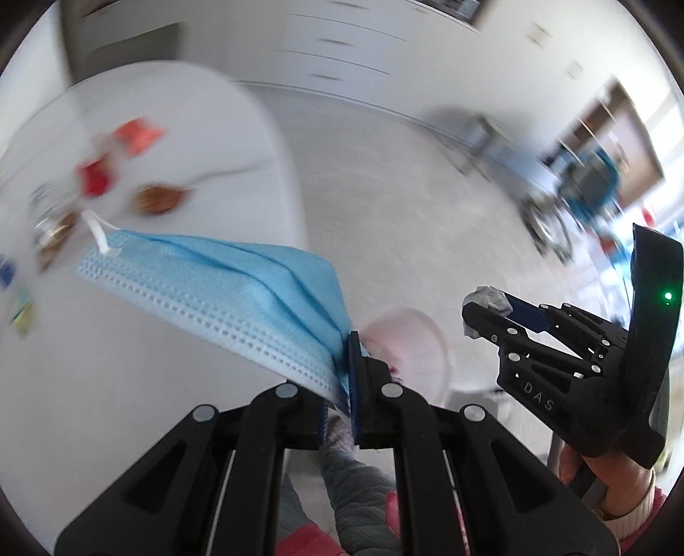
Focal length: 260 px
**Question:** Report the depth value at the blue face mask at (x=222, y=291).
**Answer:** It's 8.1 centimeters away.

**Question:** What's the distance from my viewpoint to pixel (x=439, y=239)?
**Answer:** 131.9 centimeters or so.

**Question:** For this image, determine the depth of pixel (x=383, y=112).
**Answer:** Depth: 169.7 centimeters.

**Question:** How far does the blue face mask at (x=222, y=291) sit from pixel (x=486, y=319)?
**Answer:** It comes to 16.0 centimeters.

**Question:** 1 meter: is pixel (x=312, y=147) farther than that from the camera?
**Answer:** yes

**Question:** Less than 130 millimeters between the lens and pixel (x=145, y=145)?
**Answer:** no

